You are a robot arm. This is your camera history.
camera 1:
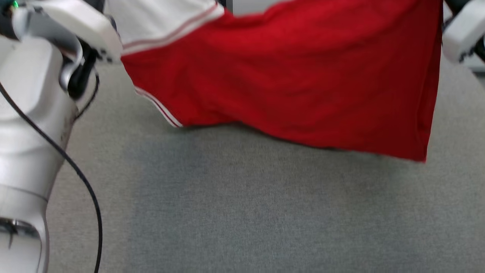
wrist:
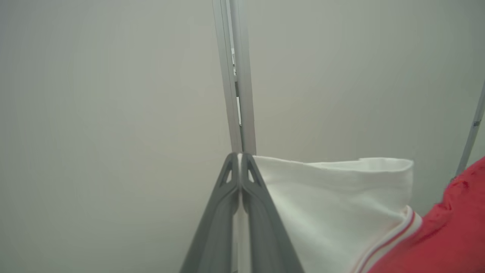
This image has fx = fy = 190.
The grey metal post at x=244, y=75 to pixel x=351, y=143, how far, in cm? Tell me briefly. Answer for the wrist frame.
Straight-line distance, the grey metal post at x=244, y=75 to pixel x=351, y=143: 43.8cm.
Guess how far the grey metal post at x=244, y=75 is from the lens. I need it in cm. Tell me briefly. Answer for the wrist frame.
Measured from the camera, the grey metal post at x=244, y=75 is 46.3cm away.
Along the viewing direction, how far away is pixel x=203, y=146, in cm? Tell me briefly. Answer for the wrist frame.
From where the picture was taken, pixel x=203, y=146 is about 47.7cm away.
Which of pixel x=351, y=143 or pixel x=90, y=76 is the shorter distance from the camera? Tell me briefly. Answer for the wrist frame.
Weighing pixel x=351, y=143 against pixel x=90, y=76 for camera distance, the nearer is pixel x=90, y=76.
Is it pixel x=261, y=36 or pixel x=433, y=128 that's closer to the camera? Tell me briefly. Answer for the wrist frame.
Out of pixel x=261, y=36 and pixel x=433, y=128, closest to the camera is pixel x=261, y=36.
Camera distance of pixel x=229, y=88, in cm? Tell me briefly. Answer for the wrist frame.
Measured from the camera, pixel x=229, y=88 is 46.0cm away.
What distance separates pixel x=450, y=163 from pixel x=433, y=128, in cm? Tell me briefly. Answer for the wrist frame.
The segment joining pixel x=450, y=163 and pixel x=433, y=128 has a length of 30.1cm.
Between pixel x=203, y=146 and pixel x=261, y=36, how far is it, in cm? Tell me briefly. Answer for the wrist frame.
The direct distance between pixel x=261, y=36 and pixel x=203, y=146 works out to 30.3cm.
